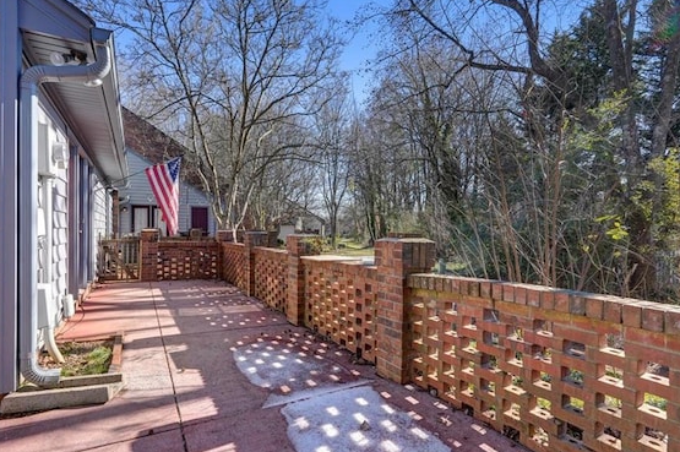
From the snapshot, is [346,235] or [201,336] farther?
[346,235]

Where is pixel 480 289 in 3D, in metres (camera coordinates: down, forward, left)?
(0.41, 2.62, -0.89)

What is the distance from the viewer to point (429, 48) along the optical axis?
873 cm

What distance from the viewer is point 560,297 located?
7.06ft

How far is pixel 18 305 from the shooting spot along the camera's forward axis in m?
2.65

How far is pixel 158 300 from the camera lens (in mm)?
6489

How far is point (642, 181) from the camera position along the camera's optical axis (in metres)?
5.65

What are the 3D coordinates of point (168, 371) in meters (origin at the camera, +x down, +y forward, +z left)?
(1.26, 3.39, 1.48)

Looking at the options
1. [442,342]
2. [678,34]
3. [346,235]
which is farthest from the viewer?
[346,235]

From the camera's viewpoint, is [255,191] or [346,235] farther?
[346,235]

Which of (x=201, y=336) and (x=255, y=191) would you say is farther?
(x=255, y=191)

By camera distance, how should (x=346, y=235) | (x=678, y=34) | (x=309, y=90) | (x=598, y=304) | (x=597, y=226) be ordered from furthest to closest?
(x=346, y=235) → (x=309, y=90) → (x=678, y=34) → (x=597, y=226) → (x=598, y=304)

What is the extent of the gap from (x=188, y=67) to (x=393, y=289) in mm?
9571

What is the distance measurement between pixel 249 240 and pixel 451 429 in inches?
204

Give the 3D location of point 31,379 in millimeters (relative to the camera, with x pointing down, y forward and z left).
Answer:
(1062, 2680, 2141)

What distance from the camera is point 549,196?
537cm

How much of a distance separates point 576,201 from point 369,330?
402 centimetres

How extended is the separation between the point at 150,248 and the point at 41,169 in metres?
5.68

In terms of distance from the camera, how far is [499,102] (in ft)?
23.2

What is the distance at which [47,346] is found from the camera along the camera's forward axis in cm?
318

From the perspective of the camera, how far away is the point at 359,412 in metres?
2.71

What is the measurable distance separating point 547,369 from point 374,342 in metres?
1.66

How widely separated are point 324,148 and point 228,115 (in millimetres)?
3029
